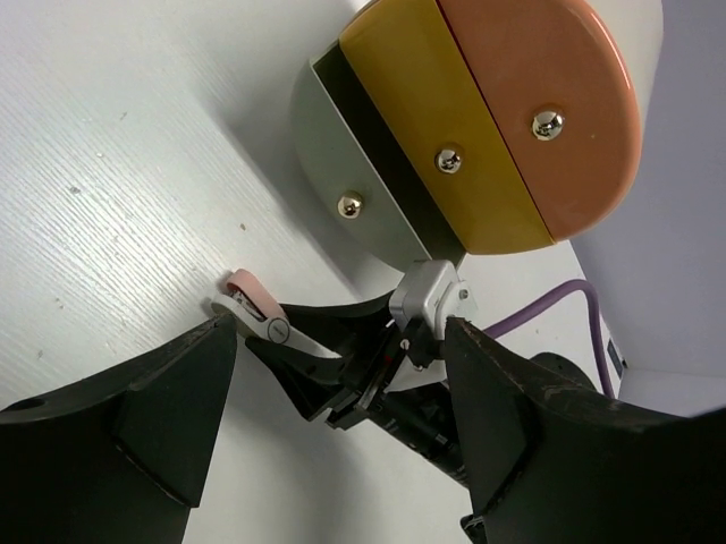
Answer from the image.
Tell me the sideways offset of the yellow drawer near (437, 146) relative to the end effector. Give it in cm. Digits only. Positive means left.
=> -6.6
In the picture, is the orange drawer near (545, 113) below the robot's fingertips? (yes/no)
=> No
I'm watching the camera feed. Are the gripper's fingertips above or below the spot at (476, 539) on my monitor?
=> Above
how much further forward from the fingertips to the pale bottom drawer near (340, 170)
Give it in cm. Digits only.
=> 20.6
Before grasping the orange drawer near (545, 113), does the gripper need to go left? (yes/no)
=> No
